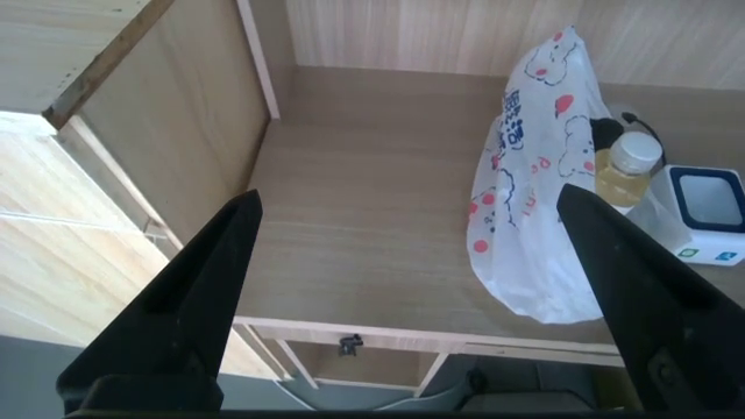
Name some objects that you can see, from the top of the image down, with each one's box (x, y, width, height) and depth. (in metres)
white plastic bag: [467, 27, 143, 297], 0.433 m
bottle with white cap: [596, 132, 66, 81], 0.370 m
white box: [629, 165, 116, 100], 0.461 m
wooden drawer: [255, 326, 208, 27], 0.534 m
wooden drawer: [277, 340, 171, 57], 0.985 m

